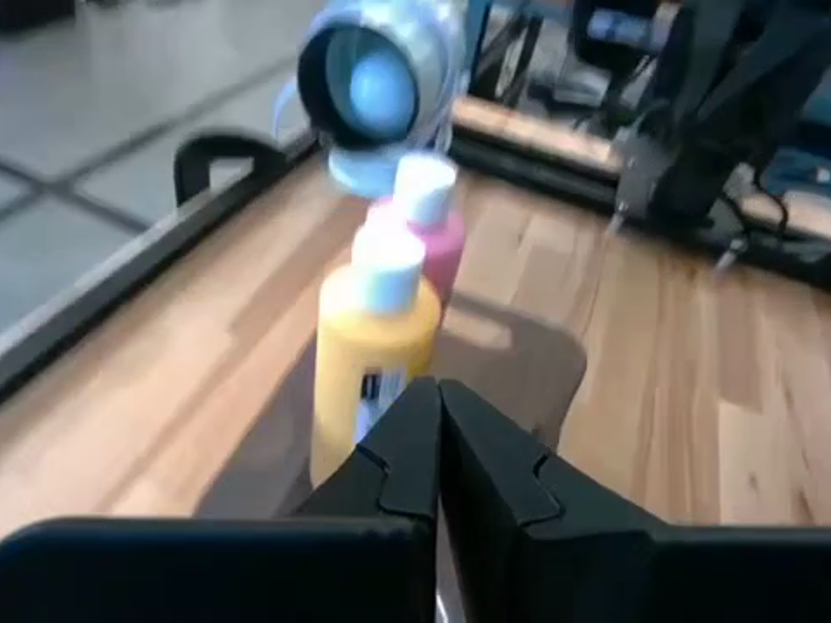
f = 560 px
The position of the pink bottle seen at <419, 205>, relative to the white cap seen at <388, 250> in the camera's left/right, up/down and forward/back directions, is 15 mm right, 26 mm up and 46 mm forward.
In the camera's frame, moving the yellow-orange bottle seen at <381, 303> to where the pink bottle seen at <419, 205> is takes 17 mm right, 45 mm up and 40 mm forward.
